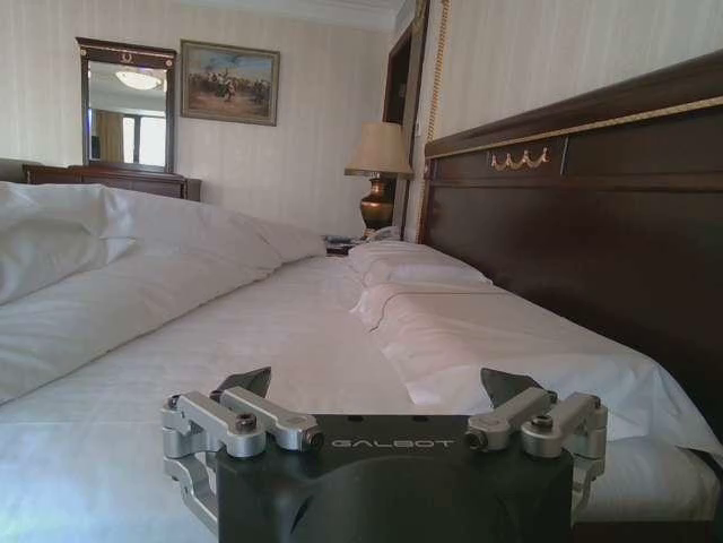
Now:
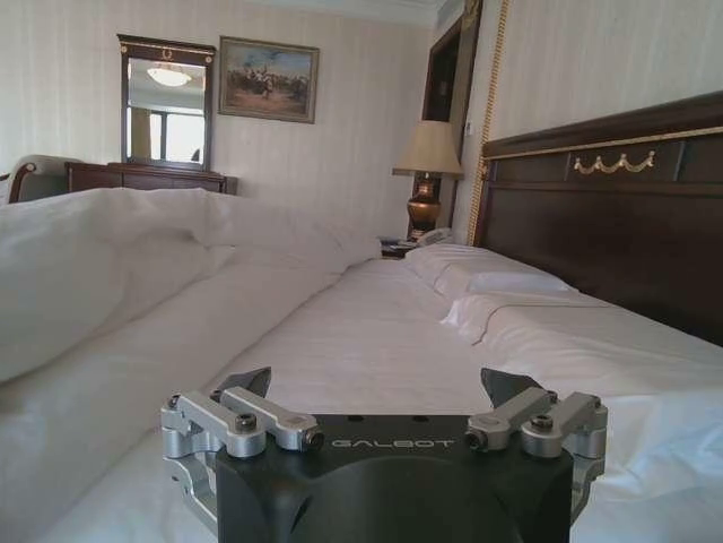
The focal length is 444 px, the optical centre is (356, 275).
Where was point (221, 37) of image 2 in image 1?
[182, 41]
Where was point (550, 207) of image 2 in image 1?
[476, 203]
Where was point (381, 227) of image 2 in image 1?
[346, 228]
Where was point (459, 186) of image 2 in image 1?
[410, 185]
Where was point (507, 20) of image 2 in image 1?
[447, 24]
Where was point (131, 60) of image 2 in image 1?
[91, 63]
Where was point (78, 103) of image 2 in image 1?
[38, 106]
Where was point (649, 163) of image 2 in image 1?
[543, 159]
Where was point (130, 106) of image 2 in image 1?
[92, 109]
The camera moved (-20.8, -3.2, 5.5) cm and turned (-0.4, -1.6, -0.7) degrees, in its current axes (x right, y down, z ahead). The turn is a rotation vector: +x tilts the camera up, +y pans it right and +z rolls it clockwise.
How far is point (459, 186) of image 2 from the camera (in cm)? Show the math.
Same point in image 1: (410, 185)
Lens distortion: small
With the camera's turn undone = (410, 185) rotated by (0.4, 1.6, 0.7) degrees = (424, 182)
Disparity in x = 424 - 459 = -35 px
Pixels from centre = 424 - 356 = 68 px
Depth = (focal length * move right - pixels from centre * move ahead) / disparity = (444 * (-20.8) - 68 * 5.5) / (-35) = (-9235.2 - 374) / (-35) = -9609.2 / (-35) = 274.5 cm
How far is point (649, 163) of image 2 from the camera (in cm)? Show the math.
Same point in image 1: (543, 159)
Lens distortion: small
With the camera's turn undone = (543, 159) rotated by (0.4, 1.6, 0.7) degrees = (560, 157)
Disparity in x = 560 - 649 = -89 px
Pixels from centre = 560 - 356 = 204 px
Depth = (focal length * move right - pixels from centre * move ahead) / disparity = (444 * (-20.8) - 204 * 5.5) / (-89) = (-9235.2 - 1122) / (-89) = -10357.2 / (-89) = 116.4 cm
